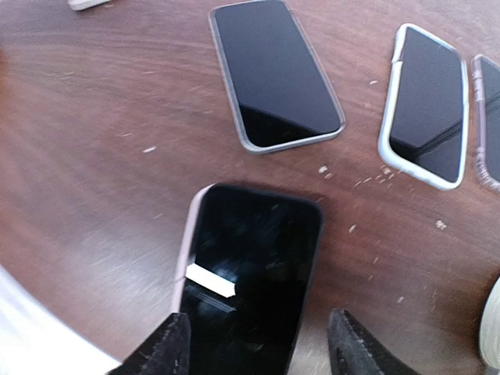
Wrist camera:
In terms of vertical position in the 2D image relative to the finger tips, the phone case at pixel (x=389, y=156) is further up.
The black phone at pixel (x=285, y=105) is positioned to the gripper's right.
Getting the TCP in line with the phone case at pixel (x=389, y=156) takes 3.6 in right and 1.5 in up.
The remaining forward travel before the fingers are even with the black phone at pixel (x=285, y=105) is 4.7 in.
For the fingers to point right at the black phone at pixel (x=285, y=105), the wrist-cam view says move up.
